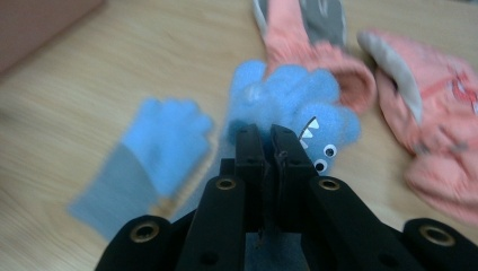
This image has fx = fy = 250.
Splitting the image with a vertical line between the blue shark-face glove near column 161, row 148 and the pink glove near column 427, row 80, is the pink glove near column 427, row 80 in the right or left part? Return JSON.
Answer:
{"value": "right"}
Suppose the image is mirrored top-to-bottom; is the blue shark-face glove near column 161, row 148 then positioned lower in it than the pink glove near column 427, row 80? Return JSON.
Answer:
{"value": "no"}
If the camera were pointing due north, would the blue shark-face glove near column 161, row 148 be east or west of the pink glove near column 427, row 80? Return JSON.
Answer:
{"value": "west"}
